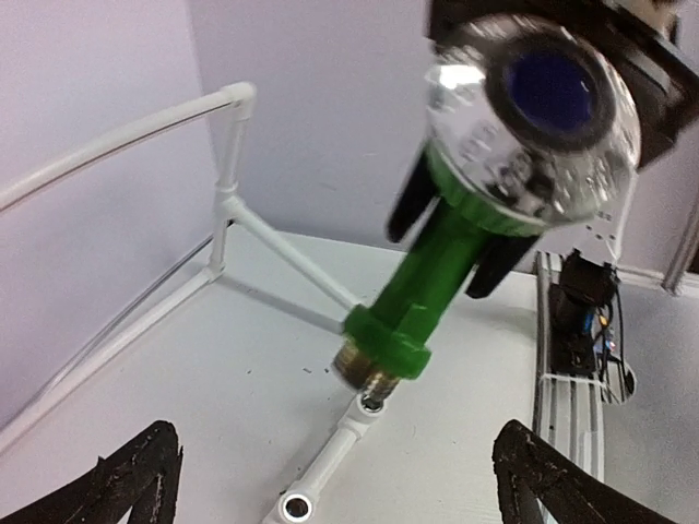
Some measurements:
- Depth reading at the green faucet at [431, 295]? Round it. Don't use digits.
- ten centimetres
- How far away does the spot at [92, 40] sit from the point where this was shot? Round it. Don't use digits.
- forty-nine centimetres
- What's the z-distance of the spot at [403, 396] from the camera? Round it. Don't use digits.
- forty-seven centimetres
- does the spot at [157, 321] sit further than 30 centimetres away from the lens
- yep
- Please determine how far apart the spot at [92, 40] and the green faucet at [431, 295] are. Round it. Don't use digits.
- seventy-two centimetres
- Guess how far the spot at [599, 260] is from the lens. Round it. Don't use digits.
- forty-one centimetres
